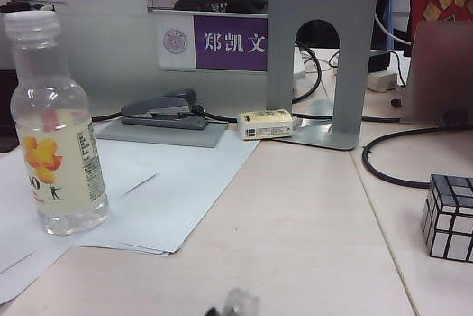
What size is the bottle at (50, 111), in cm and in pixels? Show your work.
Actual size ≈ 20.1 cm
Edges: (31, 10), (73, 231)
Apparent size = √((73 − 31)² + (231 − 10)²) = 225 px
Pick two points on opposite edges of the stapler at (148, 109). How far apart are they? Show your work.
Actual size ≈ 11.3 cm
Edges: (122, 109), (190, 109)
Apparent size = 190 − 122 = 68 px
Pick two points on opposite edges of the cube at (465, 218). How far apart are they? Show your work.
Actual size ≈ 7.8 cm
Edges: (461, 260), (471, 177)
Apparent size = √((471 − 461)² + (260 − 177)²) = 84 px
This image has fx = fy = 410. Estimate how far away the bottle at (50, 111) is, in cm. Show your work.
Depth = focal length × actual size ÷ apparent size = 410 × 20.1 ÷ 225 = 36.6 cm
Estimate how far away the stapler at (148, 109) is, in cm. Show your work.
Depth = focal length × actual size ÷ apparent size = 410 × 11.3 ÷ 68 = 68.1 cm
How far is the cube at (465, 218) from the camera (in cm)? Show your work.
Depth = focal length × actual size ÷ apparent size = 410 × 7.8 ÷ 84 = 38.1 cm
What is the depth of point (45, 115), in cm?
35.0
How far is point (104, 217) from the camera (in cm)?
41.4
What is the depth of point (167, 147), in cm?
58.2
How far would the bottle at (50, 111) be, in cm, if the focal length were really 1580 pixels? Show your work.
Depth = focal length × actual size ÷ apparent size = 1580 × 20.1 ÷ 225 = 141.1 cm
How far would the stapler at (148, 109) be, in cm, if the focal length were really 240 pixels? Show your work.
Depth = focal length × actual size ÷ apparent size = 240 × 11.3 ÷ 68 = 39.9 cm
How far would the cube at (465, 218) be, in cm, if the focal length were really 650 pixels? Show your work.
Depth = focal length × actual size ÷ apparent size = 650 × 7.8 ÷ 84 = 60.4 cm
